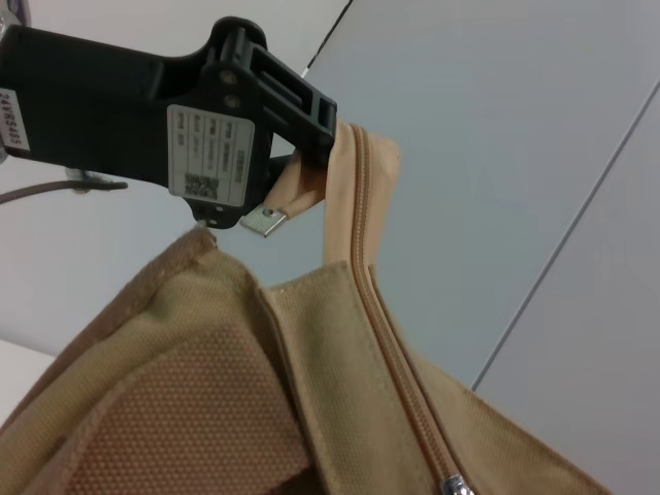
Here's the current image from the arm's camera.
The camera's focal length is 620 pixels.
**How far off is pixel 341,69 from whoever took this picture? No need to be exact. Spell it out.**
seven hundred sixty-two millimetres

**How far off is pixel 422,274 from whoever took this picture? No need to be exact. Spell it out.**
five hundred eighty-five millimetres

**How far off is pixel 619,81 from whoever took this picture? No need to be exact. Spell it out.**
five hundred fifty-five millimetres

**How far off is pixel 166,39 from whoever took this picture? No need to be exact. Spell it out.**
six hundred seventy millimetres

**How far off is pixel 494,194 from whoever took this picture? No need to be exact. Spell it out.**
five hundred seventy-eight millimetres

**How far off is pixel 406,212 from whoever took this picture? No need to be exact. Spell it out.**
six hundred twenty-three millimetres

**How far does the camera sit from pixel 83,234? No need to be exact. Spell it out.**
six hundred eighty-nine millimetres

